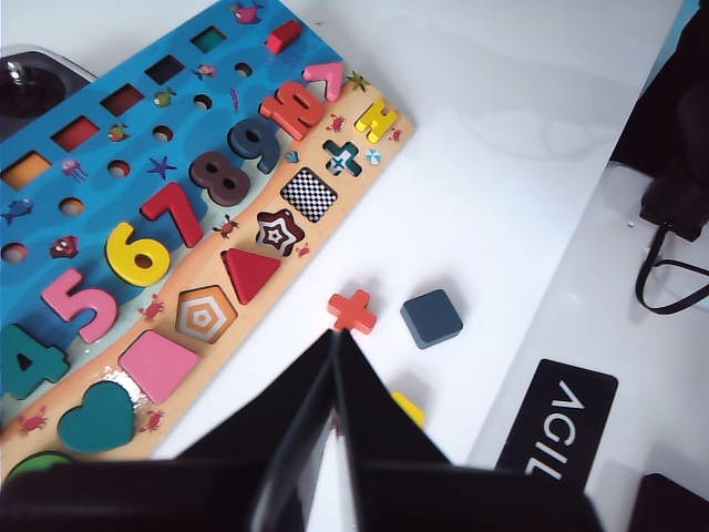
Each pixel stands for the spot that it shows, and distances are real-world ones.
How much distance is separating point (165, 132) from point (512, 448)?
378 mm

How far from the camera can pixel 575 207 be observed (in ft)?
1.611

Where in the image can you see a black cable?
[641, 283]

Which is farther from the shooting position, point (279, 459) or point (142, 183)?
point (142, 183)

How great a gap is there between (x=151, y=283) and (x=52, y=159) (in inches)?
4.46

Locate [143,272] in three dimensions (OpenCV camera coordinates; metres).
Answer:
(-0.151, 0.003, 0.347)

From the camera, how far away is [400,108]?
1.666ft

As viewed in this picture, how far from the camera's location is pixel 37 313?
1.039 ft

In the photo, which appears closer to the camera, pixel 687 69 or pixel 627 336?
pixel 627 336

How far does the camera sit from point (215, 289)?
1.210 feet

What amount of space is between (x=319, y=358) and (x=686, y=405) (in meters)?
0.478

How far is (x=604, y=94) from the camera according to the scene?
57.8 cm

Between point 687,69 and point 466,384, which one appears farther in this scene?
point 687,69

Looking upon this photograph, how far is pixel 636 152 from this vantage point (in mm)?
582

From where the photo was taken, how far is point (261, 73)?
0.449 meters

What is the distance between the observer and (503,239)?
1.503 feet

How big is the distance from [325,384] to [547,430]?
15.09 inches

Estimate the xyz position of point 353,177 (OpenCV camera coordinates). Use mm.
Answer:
(-9, -80, 448)
